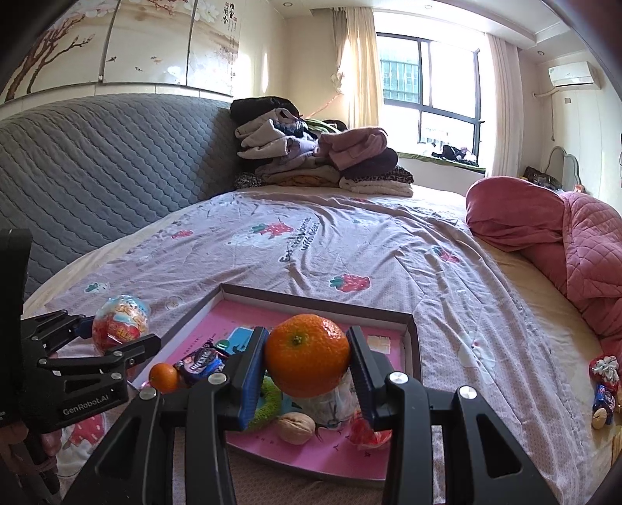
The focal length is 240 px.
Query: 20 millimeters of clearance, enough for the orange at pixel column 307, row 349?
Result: no
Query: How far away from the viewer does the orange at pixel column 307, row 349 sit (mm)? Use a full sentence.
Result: The orange at pixel column 307, row 349 lies at roughly 96 millimeters from the camera.
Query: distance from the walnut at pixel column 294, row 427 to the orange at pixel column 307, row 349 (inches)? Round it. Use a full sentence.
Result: distance from the walnut at pixel column 294, row 427 to the orange at pixel column 307, row 349 is roughly 5 inches
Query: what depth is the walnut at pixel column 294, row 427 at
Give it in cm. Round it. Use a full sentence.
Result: The distance between the lens and the walnut at pixel column 294, row 427 is 17 centimeters.
